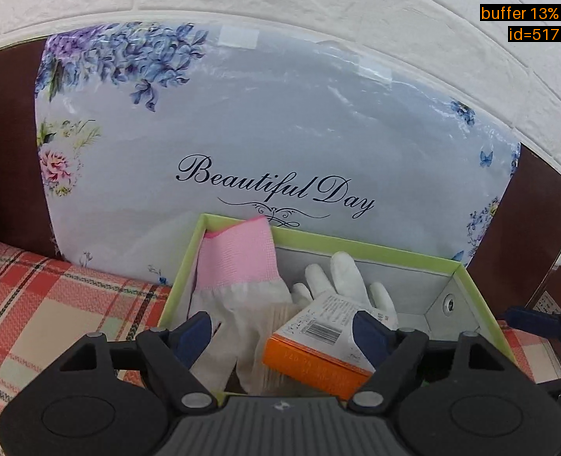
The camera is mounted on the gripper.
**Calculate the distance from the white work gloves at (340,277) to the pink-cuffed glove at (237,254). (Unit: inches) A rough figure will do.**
Roughly 4 inches.

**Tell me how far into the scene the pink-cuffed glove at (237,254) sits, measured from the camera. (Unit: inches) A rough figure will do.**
9 inches or so.

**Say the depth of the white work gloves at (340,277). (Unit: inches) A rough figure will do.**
Looks like 10 inches.

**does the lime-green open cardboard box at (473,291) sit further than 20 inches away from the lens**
No.

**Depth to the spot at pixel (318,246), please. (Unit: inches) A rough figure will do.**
10 inches, roughly.

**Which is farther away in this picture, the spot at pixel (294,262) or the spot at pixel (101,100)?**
The spot at pixel (294,262) lies farther out.

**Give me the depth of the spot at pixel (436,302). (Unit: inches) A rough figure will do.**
12 inches from the camera.

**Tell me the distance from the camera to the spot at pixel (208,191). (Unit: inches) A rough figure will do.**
Approximately 9 inches.

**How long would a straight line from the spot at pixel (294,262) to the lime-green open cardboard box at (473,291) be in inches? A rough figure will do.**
Around 7 inches, point to point.

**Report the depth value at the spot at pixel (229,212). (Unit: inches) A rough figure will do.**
I'd say 10 inches.

